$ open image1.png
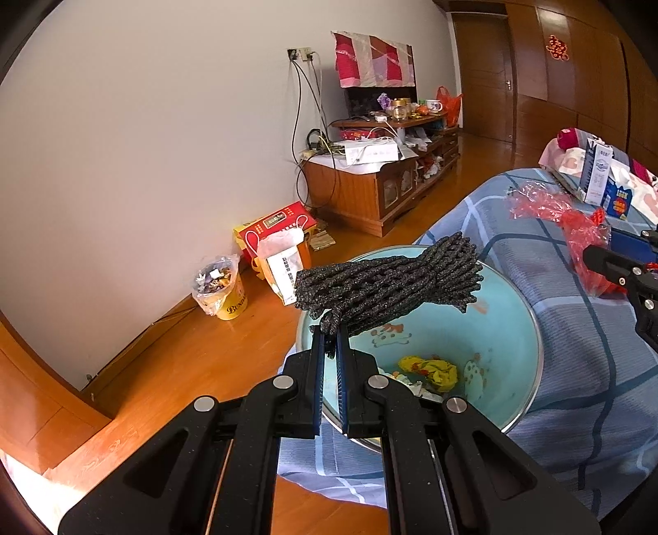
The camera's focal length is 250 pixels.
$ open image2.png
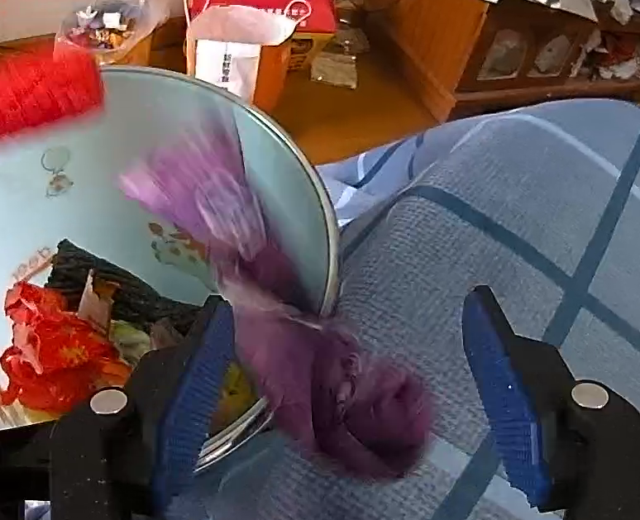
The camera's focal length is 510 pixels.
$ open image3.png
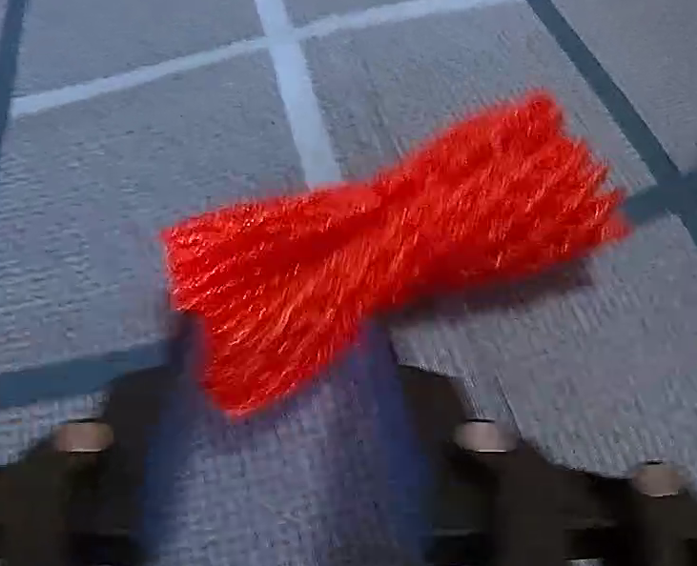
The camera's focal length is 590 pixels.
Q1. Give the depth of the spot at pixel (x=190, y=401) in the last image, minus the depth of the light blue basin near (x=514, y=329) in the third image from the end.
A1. -6.5 cm

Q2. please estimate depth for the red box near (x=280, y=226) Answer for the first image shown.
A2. 111.6 cm

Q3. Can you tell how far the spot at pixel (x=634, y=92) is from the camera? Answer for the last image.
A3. 18.4 cm

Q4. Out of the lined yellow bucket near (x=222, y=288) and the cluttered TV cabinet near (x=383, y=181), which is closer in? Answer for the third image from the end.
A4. the lined yellow bucket

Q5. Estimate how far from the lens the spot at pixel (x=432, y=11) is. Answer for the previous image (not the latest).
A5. 112.4 cm

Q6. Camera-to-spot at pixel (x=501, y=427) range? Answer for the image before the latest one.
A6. 9.1 cm

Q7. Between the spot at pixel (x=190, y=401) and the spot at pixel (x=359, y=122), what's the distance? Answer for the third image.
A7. 9.8 cm

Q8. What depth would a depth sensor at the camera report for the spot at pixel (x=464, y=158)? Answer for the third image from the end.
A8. 226.2 cm

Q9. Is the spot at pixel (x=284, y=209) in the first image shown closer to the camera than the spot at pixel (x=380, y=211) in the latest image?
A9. no

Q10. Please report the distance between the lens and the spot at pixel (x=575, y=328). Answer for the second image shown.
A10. 20.6 cm

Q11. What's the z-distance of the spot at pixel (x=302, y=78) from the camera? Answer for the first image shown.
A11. 112.0 cm

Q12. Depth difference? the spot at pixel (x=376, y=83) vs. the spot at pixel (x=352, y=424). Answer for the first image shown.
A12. 120.4 cm

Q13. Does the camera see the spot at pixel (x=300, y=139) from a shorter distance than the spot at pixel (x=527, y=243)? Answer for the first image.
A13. no

